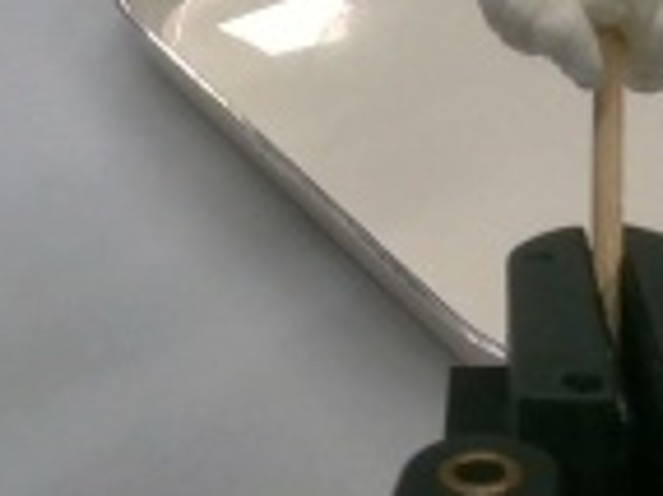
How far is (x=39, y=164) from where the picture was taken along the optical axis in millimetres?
198

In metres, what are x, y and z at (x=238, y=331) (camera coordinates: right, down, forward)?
(-0.015, 0.014, 0.173)

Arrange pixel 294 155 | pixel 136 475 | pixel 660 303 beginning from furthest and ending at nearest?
pixel 294 155, pixel 136 475, pixel 660 303

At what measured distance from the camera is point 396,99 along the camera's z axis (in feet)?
0.70

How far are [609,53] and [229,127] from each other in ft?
0.30

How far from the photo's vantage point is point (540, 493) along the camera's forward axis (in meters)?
0.07

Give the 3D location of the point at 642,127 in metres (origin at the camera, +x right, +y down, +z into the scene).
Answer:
(0.068, -0.026, 0.212)

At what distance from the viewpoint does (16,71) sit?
215 millimetres

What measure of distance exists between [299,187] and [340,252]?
0.02 m

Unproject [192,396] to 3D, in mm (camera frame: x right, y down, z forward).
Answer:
(-21, 24, 164)

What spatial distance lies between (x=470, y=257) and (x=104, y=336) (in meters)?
0.07

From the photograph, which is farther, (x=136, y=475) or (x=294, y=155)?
(x=294, y=155)

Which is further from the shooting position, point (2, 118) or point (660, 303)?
point (2, 118)

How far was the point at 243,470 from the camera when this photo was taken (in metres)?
0.16

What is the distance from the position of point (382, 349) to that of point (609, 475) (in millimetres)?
97

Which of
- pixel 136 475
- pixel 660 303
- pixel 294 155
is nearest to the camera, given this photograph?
pixel 660 303

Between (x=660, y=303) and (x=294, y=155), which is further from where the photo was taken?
(x=294, y=155)

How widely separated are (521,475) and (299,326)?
107mm

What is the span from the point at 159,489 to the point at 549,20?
90 millimetres

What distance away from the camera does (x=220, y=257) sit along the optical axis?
184 mm

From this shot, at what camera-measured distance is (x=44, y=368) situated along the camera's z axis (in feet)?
0.55

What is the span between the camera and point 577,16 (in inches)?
4.28

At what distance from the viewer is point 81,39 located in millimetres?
224
